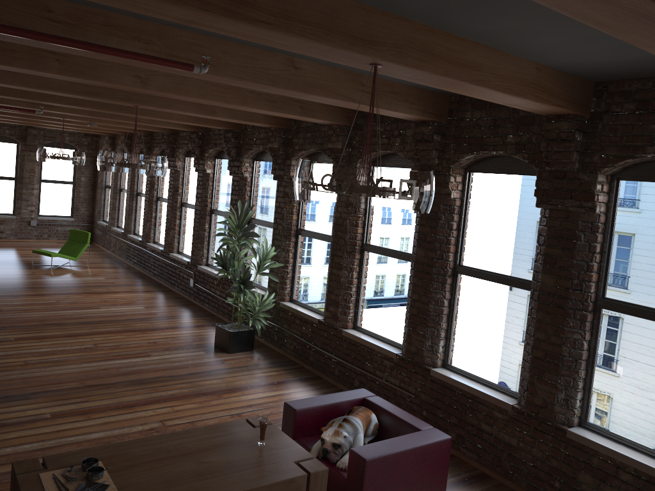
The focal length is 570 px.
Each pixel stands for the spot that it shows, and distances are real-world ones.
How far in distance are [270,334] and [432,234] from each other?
3.49 meters

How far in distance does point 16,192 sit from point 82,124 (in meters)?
5.27

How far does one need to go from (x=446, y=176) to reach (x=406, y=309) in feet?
4.93

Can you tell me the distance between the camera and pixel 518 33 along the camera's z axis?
3.27 metres

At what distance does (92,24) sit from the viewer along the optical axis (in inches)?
141

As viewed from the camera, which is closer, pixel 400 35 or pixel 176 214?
pixel 400 35

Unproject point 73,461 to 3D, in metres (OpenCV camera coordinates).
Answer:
(-1.58, 1.51, 3.53)

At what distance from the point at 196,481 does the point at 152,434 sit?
1930 mm

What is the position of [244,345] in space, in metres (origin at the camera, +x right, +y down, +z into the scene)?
(-1.15, 1.73, 7.78)

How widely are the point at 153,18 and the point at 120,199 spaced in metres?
12.2

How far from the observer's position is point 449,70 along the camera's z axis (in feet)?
11.2

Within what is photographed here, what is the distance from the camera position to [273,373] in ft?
23.1

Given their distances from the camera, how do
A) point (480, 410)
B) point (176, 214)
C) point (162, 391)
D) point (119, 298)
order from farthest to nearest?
point (176, 214), point (119, 298), point (162, 391), point (480, 410)

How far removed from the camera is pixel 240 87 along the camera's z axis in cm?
582

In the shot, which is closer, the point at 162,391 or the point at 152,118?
the point at 162,391

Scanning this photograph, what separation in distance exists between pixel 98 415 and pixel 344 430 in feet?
8.54

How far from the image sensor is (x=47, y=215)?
1617 cm

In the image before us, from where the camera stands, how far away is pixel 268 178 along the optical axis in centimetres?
881

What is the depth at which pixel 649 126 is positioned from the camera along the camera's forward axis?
13.1ft

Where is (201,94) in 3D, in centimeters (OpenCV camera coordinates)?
(-124, -123, 559)

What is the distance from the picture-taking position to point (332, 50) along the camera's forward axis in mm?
2986

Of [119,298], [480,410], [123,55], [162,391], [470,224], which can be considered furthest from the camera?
[119,298]
